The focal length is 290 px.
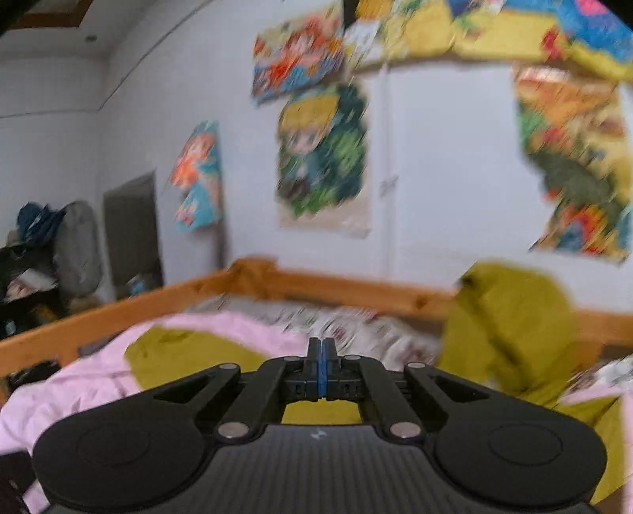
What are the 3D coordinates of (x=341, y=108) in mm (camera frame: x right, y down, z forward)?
(48, -388, 601)

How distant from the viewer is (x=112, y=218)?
4.997 ft

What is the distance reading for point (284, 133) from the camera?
699 mm

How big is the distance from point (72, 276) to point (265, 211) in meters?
1.75

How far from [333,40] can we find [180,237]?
0.89 meters

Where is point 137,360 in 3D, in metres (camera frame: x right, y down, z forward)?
(-0.294, 0.136, 0.394)

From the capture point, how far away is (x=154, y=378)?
37.3 cm

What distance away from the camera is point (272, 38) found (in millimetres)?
651

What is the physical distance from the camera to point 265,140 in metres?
0.74

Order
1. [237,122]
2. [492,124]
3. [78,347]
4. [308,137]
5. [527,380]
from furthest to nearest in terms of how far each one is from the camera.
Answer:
[237,122] → [308,137] → [492,124] → [78,347] → [527,380]

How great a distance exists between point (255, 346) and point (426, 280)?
0.37 metres

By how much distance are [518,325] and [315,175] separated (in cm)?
54.0

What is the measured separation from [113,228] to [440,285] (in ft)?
6.15

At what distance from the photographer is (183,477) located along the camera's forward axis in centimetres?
3.9

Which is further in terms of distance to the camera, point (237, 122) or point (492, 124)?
point (237, 122)

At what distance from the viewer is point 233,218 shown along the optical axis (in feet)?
2.83

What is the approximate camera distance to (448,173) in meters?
0.52

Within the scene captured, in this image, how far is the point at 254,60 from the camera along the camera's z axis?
27.65 inches

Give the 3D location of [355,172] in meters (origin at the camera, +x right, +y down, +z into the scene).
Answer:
(0.077, -0.229, 0.622)

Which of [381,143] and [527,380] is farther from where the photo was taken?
[381,143]

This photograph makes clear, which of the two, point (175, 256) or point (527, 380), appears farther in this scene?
point (175, 256)

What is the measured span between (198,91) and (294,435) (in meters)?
1.17

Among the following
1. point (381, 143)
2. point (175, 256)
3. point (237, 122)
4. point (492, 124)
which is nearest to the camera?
point (492, 124)
